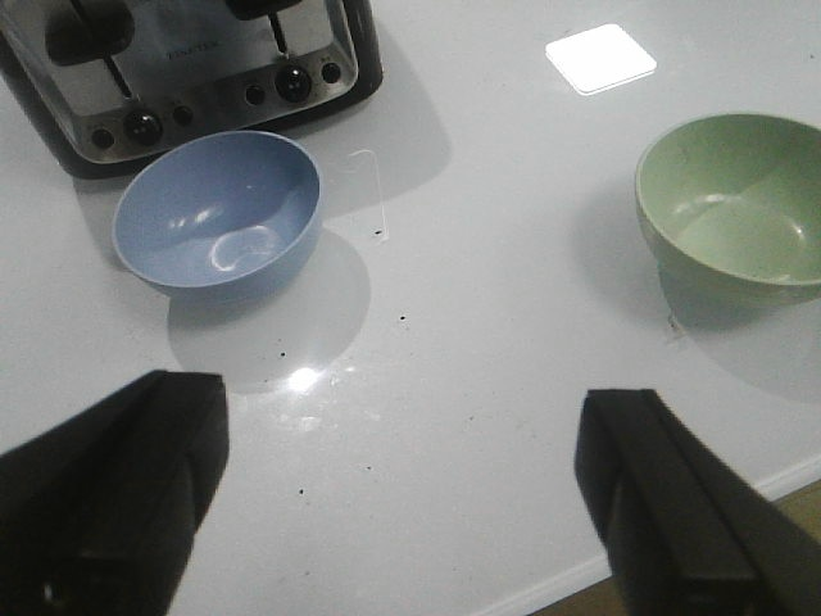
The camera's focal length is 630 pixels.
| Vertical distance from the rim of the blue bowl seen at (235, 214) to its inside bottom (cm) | 5.1 centimetres |
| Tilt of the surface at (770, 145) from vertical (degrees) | 22° |
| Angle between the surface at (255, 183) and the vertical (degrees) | 35° |
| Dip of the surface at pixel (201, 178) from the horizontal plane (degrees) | 66° |
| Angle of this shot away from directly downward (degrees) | 35° |
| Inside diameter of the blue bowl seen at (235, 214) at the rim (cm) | 12.9 centimetres |
